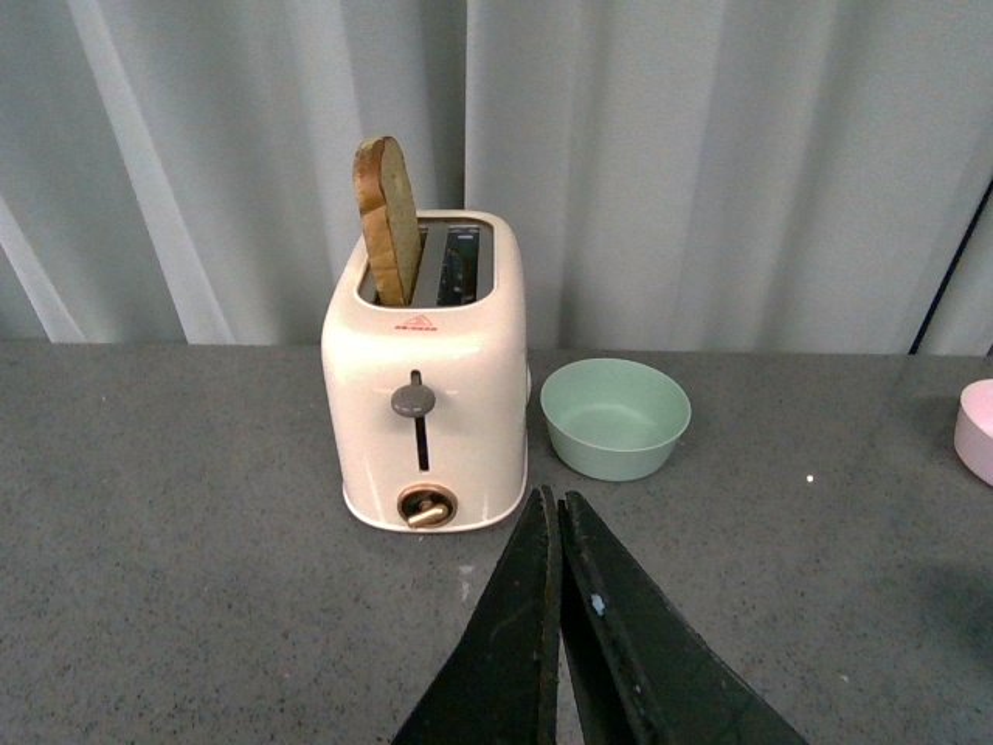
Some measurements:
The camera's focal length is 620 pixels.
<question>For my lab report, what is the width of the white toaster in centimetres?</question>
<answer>11.9</answer>
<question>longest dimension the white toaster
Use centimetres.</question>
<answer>17.7</answer>
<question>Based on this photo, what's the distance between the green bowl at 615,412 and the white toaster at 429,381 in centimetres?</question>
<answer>25.2</answer>
